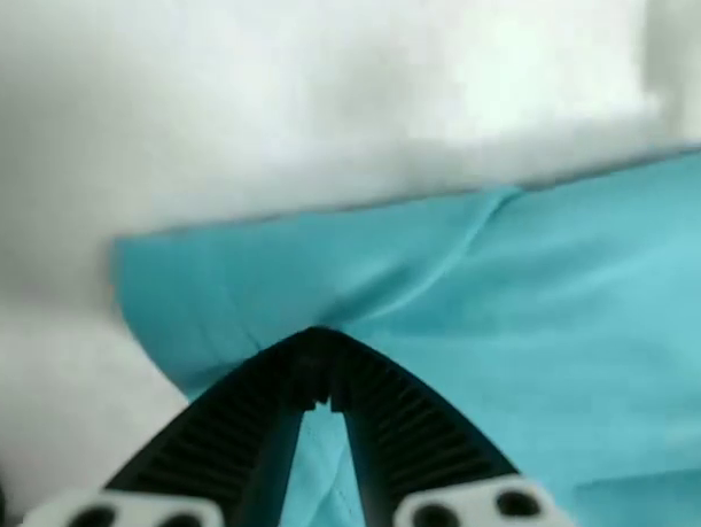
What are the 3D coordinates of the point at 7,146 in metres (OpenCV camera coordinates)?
(-0.072, -0.025, 0.109)

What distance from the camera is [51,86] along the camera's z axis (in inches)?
4.08

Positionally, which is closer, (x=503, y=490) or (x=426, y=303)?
(x=503, y=490)

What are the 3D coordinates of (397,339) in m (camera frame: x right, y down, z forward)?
(0.013, 0.021, 0.143)

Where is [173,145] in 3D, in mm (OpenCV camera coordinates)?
(-39, -26, 114)

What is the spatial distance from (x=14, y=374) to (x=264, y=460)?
0.099 meters

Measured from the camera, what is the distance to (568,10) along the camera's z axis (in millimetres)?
109

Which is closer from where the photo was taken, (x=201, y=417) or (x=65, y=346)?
(x=201, y=417)

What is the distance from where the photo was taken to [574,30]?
11.1cm

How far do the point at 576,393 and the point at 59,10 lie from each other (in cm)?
16.0

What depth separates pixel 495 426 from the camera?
6.32 inches

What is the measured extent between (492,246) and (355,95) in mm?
51

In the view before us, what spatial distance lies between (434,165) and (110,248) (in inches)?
3.20

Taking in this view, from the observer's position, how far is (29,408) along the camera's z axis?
6.09 inches

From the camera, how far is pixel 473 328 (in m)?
0.143

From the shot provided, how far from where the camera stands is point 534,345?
146 mm

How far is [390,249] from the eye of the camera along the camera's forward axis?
129mm

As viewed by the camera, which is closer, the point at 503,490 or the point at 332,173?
the point at 503,490

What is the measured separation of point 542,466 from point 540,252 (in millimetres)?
79

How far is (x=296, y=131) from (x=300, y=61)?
0.050ft

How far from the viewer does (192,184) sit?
12.0 cm
